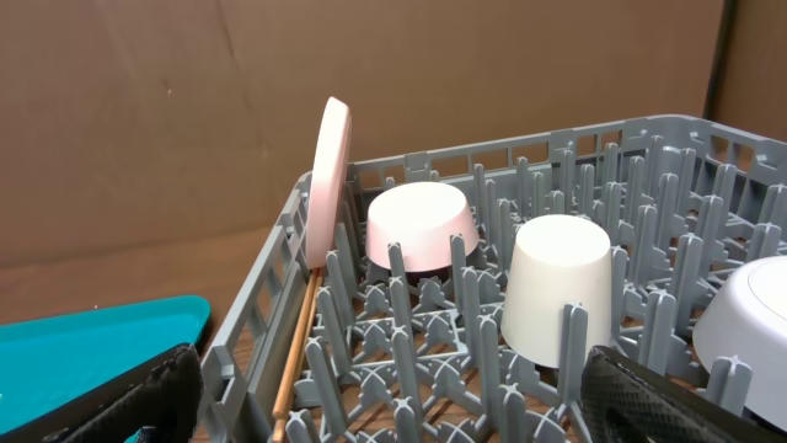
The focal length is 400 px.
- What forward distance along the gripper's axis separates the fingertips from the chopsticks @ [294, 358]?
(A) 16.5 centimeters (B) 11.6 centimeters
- (A)
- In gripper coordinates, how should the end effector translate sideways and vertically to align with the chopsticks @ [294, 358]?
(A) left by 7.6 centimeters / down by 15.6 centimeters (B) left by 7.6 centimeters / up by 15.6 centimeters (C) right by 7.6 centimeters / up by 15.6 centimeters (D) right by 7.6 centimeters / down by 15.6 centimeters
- (A)
